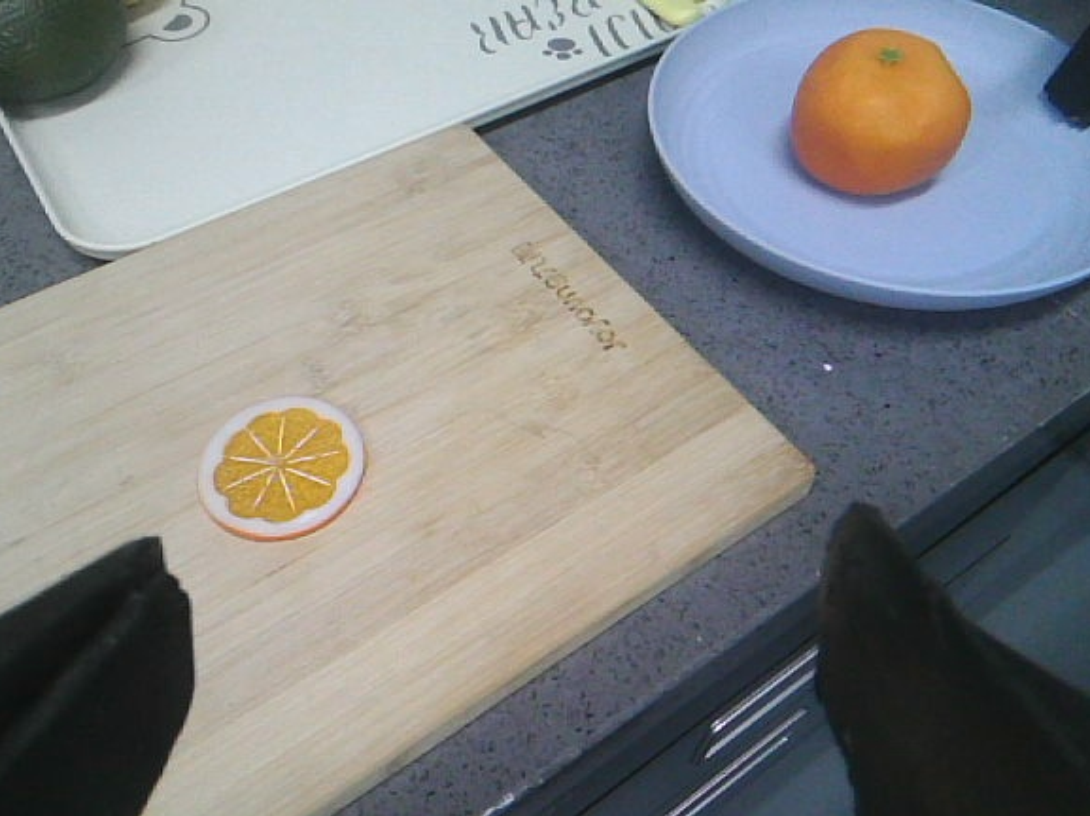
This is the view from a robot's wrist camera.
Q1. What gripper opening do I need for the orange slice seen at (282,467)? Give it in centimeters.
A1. Around 5.6 cm across.

